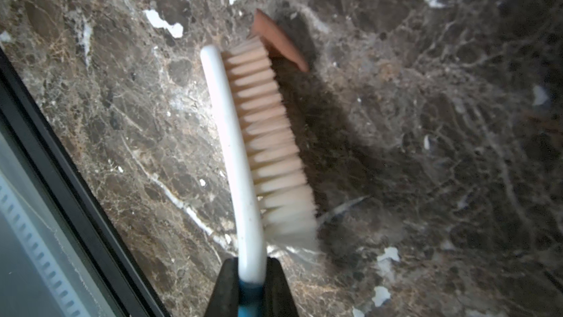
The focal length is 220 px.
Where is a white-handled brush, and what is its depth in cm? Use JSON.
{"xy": [272, 195], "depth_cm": 8.5}
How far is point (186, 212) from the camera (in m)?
0.160
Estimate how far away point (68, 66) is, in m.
0.170
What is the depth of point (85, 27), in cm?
15.7
